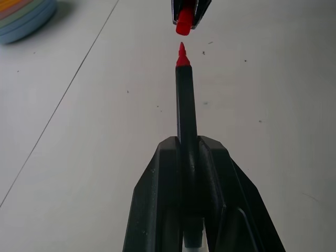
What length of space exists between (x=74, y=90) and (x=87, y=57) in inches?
2.59

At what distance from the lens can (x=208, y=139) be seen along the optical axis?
0.289 ft

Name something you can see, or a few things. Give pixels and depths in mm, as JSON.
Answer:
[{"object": "slim black marker", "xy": [184, 105], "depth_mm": 99}]

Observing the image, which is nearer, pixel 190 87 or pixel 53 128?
pixel 190 87

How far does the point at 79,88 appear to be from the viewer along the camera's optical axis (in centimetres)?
26.5

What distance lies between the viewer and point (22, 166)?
0.704ft

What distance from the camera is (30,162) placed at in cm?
21.5

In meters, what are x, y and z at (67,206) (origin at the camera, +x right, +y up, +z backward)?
(-0.086, -0.068, -0.175)

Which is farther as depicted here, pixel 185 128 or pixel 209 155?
pixel 185 128

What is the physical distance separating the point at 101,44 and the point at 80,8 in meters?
0.163

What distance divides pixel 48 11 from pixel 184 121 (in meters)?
0.401

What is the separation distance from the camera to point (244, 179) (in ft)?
0.218

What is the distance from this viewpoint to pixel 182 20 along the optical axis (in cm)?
12.2

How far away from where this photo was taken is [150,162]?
7.5 cm

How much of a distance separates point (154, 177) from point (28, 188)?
18.8 cm

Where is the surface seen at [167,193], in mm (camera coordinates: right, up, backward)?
(0, -20, -60)

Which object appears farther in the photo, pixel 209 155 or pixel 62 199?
pixel 62 199

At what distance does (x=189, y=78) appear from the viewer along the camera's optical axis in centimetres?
10.6
